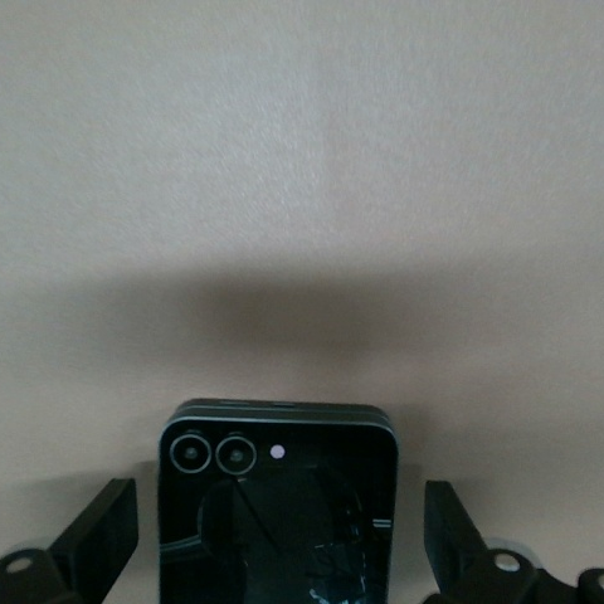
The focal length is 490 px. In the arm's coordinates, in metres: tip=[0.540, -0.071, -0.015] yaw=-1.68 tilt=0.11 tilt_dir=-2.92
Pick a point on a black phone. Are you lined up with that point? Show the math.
Black phone: at (276, 491)
Spot straight below the gripper: (281, 491)
Error right in the image ≈ -0.001 m
Error up in the image ≈ 0.014 m
Image right, in the arm's axes = (cos(yaw), sin(yaw)) = (cos(-1.68), sin(-1.68)) = (-0.109, -0.994)
Image up, in the arm's axes = (-sin(yaw), cos(yaw)) = (0.994, -0.109)
Move = error right × image right + error up × image up = -0.001 × (-0.109, -0.994) + 0.014 × (0.994, -0.109) = (0.014, -0.001) m
New position = tip + move = (0.540, -0.071) + (0.014, -0.001) = (0.554, -0.072) m
Length of the move = √(0.014² + (-0.001)²) = 0.014 m
Lined up (within 0.02 m)? 0.014 < 0.02, so yes
